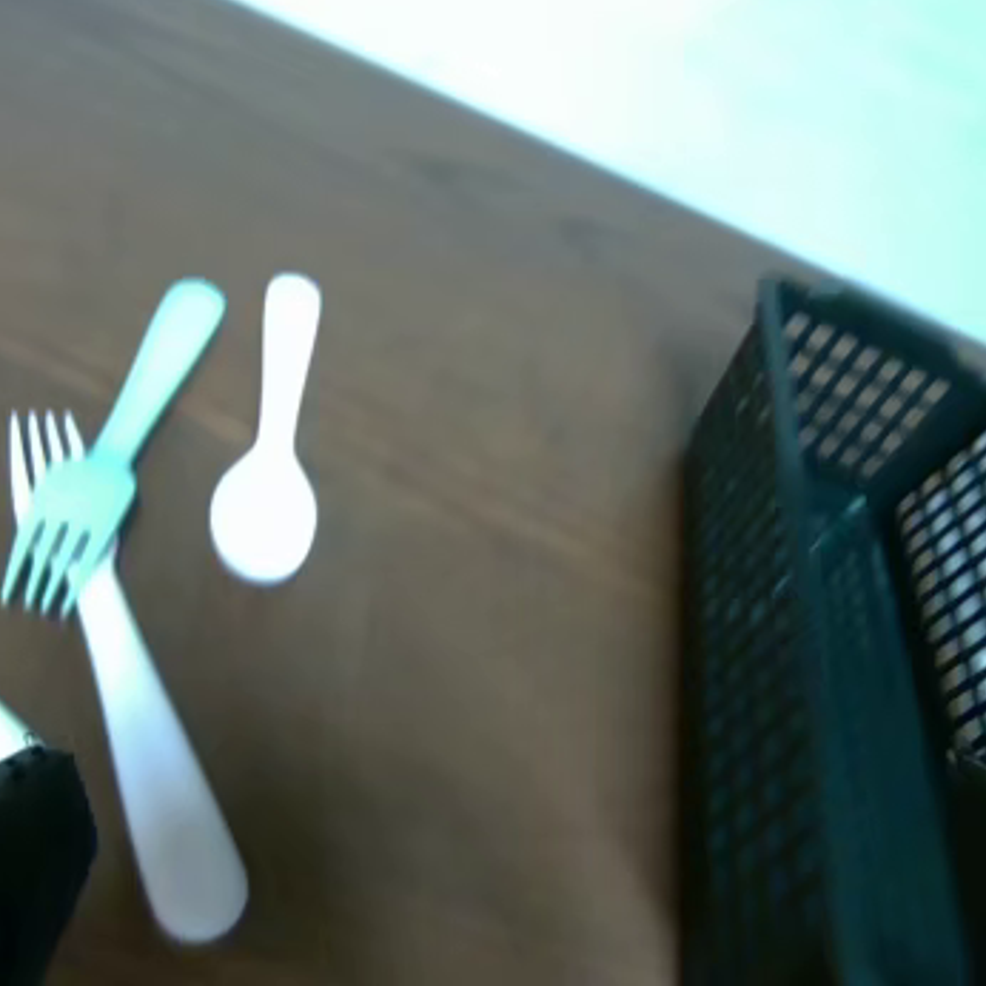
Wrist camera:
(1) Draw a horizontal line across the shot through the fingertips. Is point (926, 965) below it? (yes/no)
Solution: Yes.
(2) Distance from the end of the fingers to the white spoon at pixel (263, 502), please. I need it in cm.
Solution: The white spoon at pixel (263, 502) is 22.3 cm away.
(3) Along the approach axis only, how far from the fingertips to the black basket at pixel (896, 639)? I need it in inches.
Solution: About 9.7 in along the axis.
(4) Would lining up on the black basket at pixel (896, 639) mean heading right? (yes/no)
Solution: Yes.
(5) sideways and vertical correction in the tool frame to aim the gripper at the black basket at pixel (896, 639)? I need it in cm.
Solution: Aligning the claw with the black basket at pixel (896, 639) in the end effector's frame takes 16.3 cm to the right and 16.0 cm down.
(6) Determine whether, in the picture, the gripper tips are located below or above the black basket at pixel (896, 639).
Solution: In the picture, the gripper tips are below the black basket at pixel (896, 639).
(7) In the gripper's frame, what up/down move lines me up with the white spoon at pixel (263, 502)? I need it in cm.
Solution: The up/down offset of the white spoon at pixel (263, 502) from the tool axis, in the gripper frame, is 6.9 cm down.
